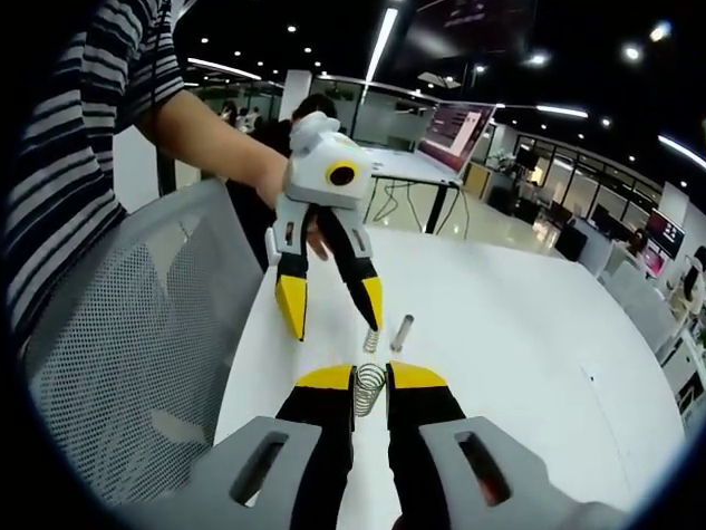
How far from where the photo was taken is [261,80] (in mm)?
4174

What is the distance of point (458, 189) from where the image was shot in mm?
537

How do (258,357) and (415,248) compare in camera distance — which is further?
(415,248)

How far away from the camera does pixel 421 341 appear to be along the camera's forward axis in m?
0.302

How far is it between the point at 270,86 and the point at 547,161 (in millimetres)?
6951

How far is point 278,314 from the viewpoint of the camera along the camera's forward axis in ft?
1.001

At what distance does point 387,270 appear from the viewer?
17.11 inches

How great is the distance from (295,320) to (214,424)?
0.181m

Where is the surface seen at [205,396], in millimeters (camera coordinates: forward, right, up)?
(196, -166, -146)

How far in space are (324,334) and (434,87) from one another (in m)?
6.104

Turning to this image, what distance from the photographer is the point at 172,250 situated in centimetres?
20.5

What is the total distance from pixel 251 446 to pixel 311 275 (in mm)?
347

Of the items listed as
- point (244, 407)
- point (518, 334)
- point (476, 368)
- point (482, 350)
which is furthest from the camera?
point (518, 334)

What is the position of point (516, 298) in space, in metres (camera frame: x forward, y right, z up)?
(0.419, 0.353, -0.074)

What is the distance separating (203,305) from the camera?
0.238 metres

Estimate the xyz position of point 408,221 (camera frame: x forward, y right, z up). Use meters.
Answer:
(2.743, 0.664, 0.521)

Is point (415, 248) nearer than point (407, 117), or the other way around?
point (415, 248)

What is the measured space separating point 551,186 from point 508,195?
1.371 metres

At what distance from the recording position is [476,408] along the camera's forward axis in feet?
0.711

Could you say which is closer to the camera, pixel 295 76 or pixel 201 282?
pixel 201 282

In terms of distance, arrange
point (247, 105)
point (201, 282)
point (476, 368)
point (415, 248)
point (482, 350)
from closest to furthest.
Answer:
point (201, 282) < point (476, 368) < point (482, 350) < point (415, 248) < point (247, 105)

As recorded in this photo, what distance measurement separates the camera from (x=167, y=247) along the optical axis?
20.0 centimetres

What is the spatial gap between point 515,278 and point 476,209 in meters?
4.240
